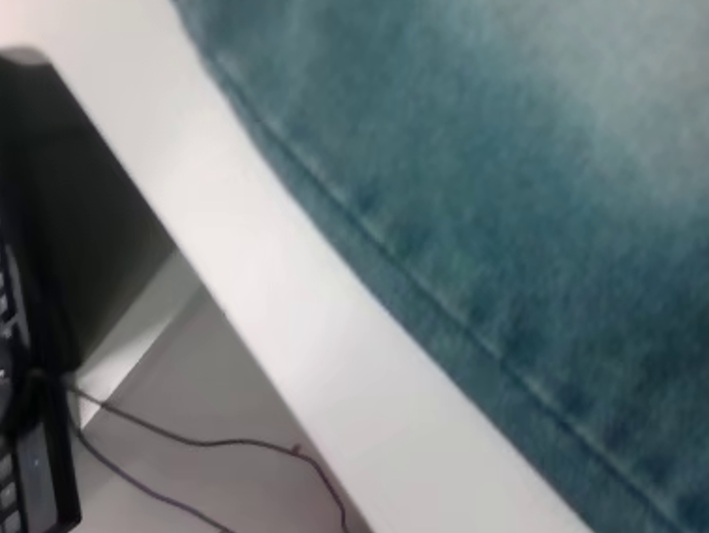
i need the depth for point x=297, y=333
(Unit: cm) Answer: About 31.7 centimeters
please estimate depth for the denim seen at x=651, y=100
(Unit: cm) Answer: About 24.9 centimeters
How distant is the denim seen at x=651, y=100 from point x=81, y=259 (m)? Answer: About 0.552 meters
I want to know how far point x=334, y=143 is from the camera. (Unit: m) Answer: About 0.313 meters
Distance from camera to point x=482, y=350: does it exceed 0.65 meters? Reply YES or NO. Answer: NO
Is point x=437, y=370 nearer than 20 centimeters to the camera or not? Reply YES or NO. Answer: NO
